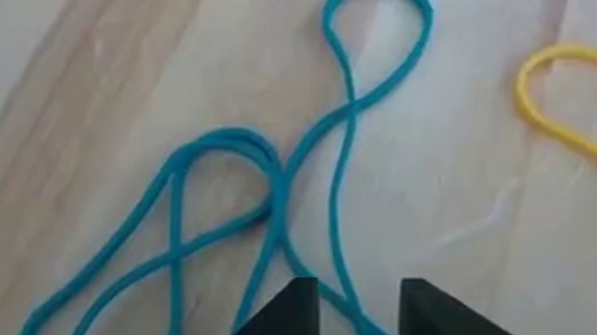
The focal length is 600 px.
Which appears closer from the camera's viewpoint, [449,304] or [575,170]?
[449,304]

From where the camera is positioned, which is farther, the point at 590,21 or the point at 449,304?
the point at 590,21

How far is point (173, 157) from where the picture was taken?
13.8 centimetres

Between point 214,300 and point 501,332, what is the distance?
6.2cm

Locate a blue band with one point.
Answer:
(259,276)

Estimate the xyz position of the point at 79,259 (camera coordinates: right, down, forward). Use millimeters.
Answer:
(-46, 20, 128)

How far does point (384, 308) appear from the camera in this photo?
122mm

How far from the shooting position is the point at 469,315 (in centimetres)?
8.8

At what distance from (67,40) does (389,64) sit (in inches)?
3.17

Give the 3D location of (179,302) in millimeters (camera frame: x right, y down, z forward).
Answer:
(-24, 28, 123)

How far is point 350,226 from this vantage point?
131mm

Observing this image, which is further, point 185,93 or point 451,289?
point 185,93

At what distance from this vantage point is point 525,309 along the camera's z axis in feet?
0.399

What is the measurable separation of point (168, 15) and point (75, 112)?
35mm

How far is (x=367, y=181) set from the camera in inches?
5.35

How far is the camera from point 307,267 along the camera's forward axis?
0.416 ft

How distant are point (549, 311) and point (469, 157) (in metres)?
0.038

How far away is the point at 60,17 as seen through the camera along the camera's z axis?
0.159 meters
